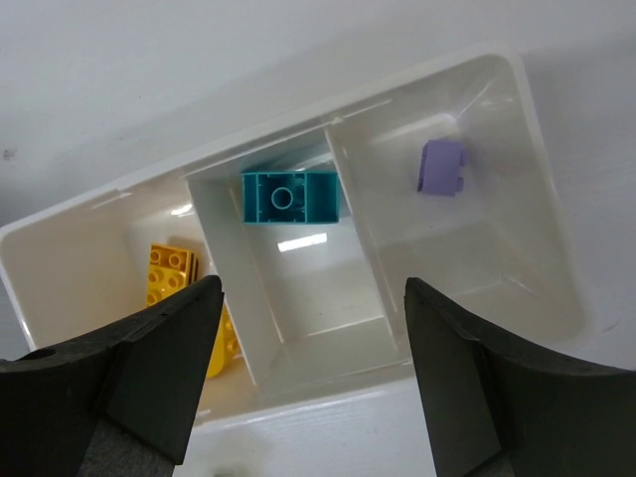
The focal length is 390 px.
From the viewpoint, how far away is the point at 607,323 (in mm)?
257

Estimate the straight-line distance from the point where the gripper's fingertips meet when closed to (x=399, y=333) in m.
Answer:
0.104

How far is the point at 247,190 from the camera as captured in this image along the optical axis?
0.252 m

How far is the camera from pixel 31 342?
0.731ft

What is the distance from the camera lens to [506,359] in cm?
7.2

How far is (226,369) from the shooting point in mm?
279

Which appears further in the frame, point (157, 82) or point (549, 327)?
point (157, 82)

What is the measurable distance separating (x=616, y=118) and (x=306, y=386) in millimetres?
250

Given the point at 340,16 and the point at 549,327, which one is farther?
the point at 340,16

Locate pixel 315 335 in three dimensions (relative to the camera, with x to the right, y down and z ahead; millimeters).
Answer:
(-8, 73, 286)

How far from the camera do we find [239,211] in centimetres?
27.6

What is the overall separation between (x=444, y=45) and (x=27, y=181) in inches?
13.30

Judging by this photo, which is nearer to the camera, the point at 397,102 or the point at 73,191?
the point at 397,102

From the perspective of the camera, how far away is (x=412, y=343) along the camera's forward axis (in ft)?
0.443

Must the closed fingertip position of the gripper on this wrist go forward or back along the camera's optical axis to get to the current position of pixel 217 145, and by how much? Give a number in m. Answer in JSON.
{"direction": "forward", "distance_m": 0.040}

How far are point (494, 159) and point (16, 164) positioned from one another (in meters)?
0.362

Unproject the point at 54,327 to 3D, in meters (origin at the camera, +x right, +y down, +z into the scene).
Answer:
(-0.166, 0.056, 0.235)

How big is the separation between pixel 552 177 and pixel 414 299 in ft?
0.292

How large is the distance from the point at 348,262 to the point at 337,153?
8.9 centimetres

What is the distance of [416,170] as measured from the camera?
0.861ft

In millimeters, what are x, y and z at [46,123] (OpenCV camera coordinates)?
(-223, -89, 306)

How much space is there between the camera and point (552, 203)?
16.8 centimetres

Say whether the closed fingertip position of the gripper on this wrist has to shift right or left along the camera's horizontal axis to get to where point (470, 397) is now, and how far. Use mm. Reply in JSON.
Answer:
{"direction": "right", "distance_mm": 36}

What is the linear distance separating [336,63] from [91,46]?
0.188 meters

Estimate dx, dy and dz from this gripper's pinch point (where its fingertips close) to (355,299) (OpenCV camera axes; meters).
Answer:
(0.026, 0.026, 0.130)

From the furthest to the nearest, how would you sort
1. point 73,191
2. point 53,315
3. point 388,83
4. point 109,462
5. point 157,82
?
point 73,191 > point 157,82 > point 53,315 > point 388,83 > point 109,462

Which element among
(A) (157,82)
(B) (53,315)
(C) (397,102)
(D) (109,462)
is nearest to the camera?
(D) (109,462)
